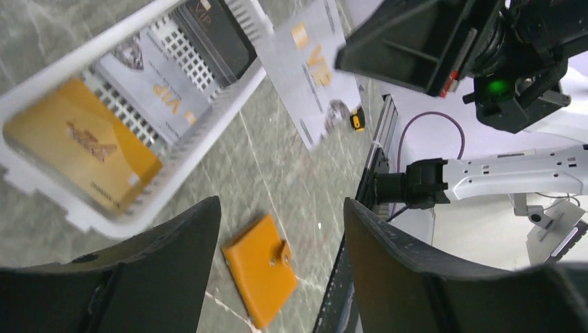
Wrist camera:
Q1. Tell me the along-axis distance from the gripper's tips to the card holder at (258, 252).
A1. About 5.4cm.

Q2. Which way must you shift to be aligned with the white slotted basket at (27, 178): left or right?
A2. Left.

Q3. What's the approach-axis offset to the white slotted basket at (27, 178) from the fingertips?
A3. About 1.4cm.

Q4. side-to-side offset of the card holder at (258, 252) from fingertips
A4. Left by 3.3cm.

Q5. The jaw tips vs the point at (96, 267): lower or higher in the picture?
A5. Higher.

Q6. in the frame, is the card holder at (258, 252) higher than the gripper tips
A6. No.

